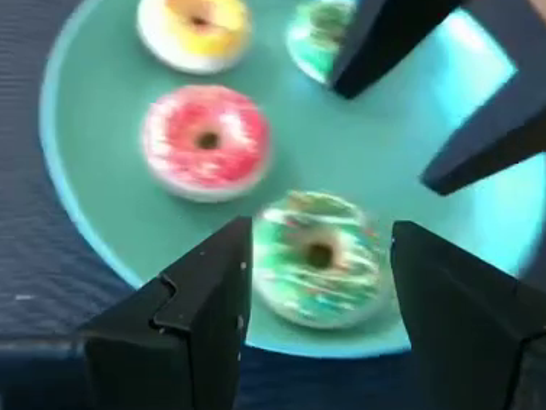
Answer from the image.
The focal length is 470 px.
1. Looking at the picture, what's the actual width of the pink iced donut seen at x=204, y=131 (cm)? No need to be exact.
Looks like 5 centimetres.
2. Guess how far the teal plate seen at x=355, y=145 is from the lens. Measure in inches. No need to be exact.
The teal plate seen at x=355, y=145 sits about 8 inches away.
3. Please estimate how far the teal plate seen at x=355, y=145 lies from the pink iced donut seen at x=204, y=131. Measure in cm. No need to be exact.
Around 7 centimetres, point to point.
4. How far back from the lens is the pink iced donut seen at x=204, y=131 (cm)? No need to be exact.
I'd estimate 18 centimetres.
